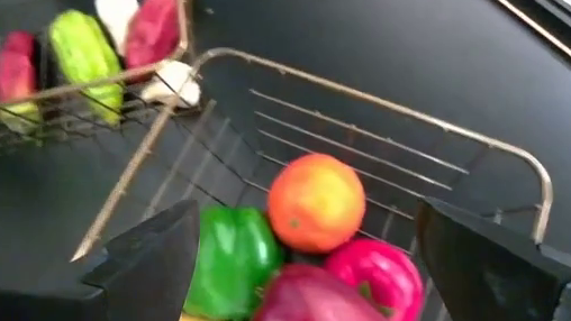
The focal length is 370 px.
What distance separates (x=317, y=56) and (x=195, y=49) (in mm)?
135

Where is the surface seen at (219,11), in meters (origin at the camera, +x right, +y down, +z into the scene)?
(-0.075, -0.170, 0.408)

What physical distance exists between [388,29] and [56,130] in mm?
366

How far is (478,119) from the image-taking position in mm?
338

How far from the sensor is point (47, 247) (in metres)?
0.338

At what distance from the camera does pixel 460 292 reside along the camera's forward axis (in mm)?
86

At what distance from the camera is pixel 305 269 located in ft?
0.700

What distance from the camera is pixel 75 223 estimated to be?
34.3 cm

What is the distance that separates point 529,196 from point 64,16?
469 millimetres

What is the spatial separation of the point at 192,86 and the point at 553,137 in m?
0.336

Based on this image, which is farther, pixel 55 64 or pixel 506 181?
pixel 55 64

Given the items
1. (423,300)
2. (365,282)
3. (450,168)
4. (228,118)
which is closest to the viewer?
(365,282)

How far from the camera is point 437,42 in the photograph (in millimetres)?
368

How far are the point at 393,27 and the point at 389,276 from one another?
26.1cm

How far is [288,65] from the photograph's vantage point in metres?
0.376

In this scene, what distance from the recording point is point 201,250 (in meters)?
0.250

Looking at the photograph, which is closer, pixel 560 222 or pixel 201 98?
pixel 560 222

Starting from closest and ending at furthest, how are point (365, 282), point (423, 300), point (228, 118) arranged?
point (365, 282)
point (423, 300)
point (228, 118)

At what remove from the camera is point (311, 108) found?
0.358 meters

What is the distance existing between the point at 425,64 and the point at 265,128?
0.171 meters

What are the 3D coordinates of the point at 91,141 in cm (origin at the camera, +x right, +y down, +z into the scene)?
(-20.1, -1.9, 37.0)

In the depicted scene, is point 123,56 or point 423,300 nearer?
point 423,300

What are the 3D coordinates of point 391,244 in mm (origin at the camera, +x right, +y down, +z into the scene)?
(89, 70, 308)
